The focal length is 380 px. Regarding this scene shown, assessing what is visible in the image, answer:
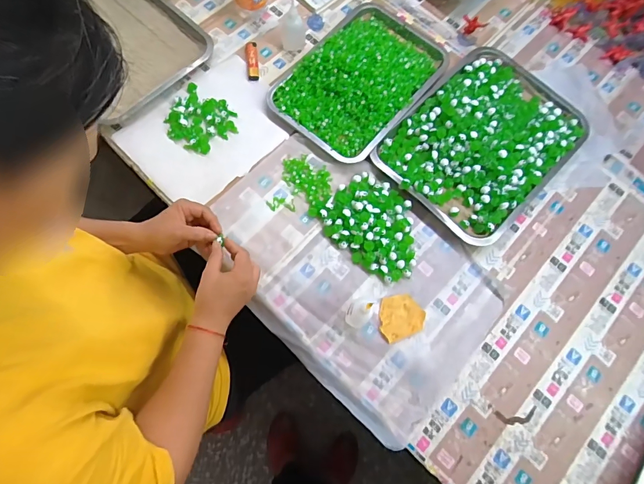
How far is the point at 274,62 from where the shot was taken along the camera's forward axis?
0.709 m

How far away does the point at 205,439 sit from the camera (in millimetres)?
1116

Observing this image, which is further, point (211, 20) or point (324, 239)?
point (211, 20)

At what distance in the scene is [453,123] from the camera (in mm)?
646

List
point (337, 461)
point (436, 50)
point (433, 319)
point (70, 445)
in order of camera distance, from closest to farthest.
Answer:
point (70, 445) < point (433, 319) < point (436, 50) < point (337, 461)

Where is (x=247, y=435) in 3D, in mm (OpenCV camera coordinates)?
(-219, 571, 1134)

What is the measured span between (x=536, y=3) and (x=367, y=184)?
53.2 cm

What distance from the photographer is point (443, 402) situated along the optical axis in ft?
1.806

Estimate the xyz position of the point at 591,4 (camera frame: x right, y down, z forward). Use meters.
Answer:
(0.513, -0.450, 0.729)

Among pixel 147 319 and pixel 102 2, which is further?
pixel 102 2

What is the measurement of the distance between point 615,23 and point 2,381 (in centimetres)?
104.2

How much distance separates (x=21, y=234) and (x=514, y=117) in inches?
27.33

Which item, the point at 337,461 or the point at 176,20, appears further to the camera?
the point at 337,461

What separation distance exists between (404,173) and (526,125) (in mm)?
228

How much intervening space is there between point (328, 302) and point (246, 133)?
1.061 feet

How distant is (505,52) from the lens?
0.729 meters

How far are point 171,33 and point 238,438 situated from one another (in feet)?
3.446

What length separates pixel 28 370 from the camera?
0.292m

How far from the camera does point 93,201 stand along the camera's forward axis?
45.98 inches

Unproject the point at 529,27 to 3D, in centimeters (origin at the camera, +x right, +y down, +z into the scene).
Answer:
(40.4, -41.6, 74.6)

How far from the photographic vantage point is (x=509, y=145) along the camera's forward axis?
62.9 centimetres

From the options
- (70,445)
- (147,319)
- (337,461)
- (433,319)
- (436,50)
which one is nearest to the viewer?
(70,445)

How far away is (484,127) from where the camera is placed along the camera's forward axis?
2.102 ft
